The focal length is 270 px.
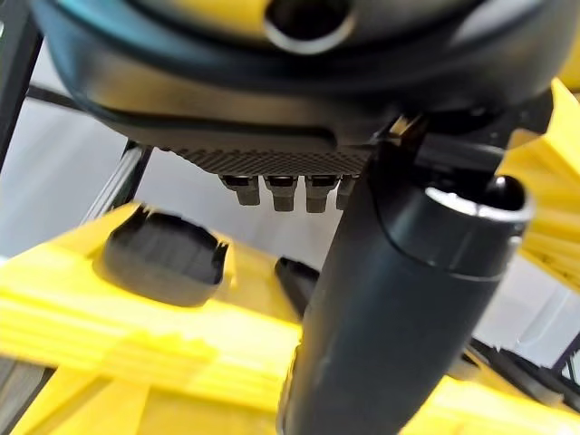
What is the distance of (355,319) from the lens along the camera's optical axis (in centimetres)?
7.0

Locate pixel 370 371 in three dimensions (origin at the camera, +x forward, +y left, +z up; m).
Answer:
(0.073, -0.018, -0.038)

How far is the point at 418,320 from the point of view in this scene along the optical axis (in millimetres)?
63

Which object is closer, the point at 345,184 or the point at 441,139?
the point at 441,139

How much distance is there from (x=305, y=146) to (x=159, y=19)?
1.41 inches

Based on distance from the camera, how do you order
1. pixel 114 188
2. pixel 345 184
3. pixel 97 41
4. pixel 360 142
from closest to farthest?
pixel 97 41, pixel 360 142, pixel 345 184, pixel 114 188

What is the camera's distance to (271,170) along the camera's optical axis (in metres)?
0.09

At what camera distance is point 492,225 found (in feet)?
0.18

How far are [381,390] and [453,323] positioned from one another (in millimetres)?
28

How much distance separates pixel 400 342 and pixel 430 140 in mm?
47

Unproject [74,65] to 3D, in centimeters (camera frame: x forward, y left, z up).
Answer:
(4.9, 4.1, 3.0)

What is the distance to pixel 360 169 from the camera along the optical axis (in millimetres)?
85

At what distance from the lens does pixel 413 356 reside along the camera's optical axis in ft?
0.22

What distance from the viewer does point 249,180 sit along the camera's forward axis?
0.413 ft

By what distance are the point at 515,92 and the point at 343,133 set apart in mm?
33

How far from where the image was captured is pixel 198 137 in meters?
0.06

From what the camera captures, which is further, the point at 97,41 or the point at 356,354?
the point at 356,354

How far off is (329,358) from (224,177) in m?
0.08

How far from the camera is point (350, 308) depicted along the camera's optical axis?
7.0cm

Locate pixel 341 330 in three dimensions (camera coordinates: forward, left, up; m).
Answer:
(0.073, -0.010, -0.027)

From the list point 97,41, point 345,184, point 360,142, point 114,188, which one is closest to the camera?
point 97,41

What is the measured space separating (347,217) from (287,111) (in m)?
0.03

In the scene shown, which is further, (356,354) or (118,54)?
(356,354)
